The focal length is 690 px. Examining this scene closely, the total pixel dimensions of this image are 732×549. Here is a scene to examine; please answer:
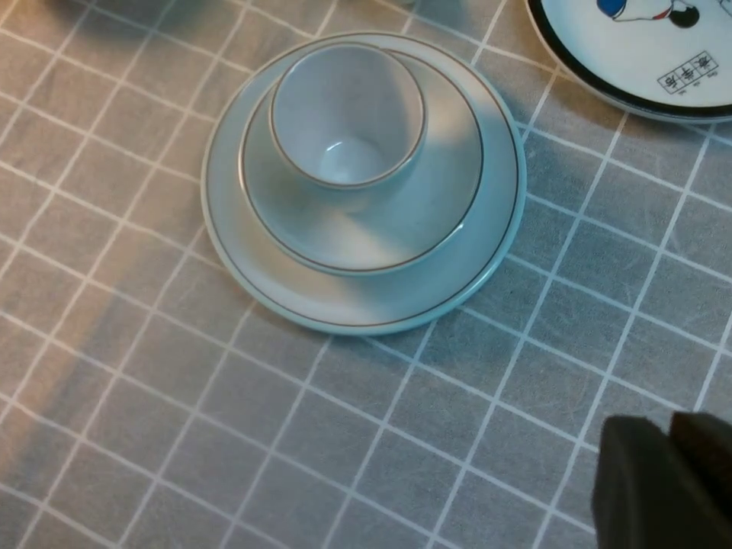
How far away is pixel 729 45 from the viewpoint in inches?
16.21

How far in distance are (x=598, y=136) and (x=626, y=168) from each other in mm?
25

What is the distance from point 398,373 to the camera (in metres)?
0.38

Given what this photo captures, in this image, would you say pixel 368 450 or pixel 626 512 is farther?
pixel 368 450

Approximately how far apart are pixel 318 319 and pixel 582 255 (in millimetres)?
155

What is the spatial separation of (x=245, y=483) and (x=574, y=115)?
0.936 ft

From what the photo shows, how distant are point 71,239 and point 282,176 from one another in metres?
0.14

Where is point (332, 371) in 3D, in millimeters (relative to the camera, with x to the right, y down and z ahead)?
(-19, 54, 386)

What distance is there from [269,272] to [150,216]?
88 mm

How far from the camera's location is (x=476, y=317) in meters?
0.39

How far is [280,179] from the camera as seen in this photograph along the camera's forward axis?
37.1 cm

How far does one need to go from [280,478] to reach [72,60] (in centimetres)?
29.4

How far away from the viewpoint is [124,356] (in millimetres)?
399

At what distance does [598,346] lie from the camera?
377 mm

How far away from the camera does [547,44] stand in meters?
0.41

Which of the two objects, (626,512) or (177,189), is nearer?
(626,512)

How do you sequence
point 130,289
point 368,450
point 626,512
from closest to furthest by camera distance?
point 626,512
point 368,450
point 130,289

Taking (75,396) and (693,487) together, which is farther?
(75,396)

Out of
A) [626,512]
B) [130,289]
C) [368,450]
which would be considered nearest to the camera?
[626,512]

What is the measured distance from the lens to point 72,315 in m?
0.41

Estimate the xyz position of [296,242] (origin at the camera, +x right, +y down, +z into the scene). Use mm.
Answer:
(-36, -17, 361)

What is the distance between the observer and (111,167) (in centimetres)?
43.3

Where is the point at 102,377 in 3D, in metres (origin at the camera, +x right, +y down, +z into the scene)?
(-0.147, 0.058, 0.397)
